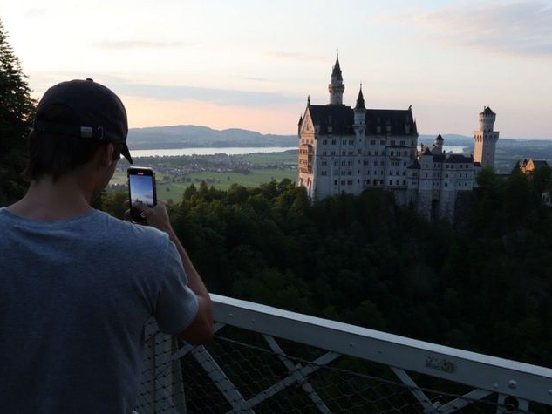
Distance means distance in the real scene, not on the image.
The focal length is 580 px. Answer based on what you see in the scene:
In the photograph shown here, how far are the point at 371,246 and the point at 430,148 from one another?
15204 millimetres

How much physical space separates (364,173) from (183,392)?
52329 millimetres

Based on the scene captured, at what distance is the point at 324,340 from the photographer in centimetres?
240

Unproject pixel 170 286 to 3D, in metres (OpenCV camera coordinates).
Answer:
(-0.29, 0.22, 1.59)

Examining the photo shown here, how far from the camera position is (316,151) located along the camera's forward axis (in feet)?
175

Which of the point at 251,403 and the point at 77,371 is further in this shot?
the point at 251,403

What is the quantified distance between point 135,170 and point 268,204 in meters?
47.1

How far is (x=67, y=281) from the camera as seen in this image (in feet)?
4.76

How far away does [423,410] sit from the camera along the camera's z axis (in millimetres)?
2290

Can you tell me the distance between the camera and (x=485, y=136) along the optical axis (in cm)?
5999

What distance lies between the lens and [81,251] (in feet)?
4.81

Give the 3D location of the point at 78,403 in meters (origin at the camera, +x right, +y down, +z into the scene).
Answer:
(-0.52, 0.52, 1.52)

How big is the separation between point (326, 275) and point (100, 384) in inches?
1642

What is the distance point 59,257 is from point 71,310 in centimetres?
14

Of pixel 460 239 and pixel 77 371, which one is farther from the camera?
pixel 460 239

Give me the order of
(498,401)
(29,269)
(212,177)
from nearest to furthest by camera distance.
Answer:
(29,269) → (498,401) → (212,177)

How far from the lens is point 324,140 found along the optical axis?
53872 millimetres

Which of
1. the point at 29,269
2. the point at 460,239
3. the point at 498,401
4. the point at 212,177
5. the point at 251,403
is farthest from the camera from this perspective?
the point at 212,177

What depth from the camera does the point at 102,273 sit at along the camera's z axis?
1466mm

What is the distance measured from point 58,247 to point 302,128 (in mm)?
55853

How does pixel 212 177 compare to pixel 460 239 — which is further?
pixel 212 177

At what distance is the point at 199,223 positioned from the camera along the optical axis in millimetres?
40409

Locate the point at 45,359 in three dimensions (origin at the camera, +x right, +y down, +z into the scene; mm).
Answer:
(-593, 393, 1480)
